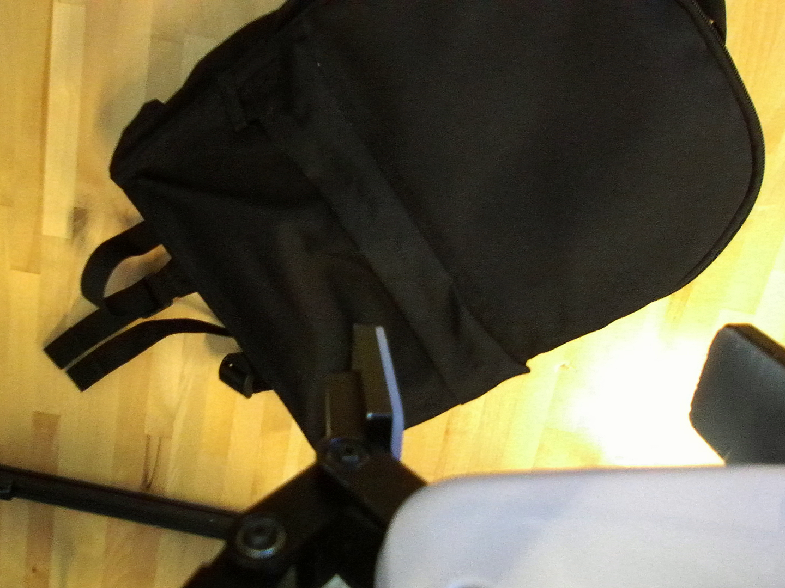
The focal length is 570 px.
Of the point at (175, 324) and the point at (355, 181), the point at (355, 181) is higher.
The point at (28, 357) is 0.0 centimeters above the tabletop.
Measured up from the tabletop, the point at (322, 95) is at 10.6 centimeters.
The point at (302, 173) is 9.9 centimeters above the tabletop.
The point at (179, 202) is 9.3 centimeters above the tabletop.
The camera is 49.7 centimeters above the tabletop.
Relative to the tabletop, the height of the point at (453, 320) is 10.5 centimeters.
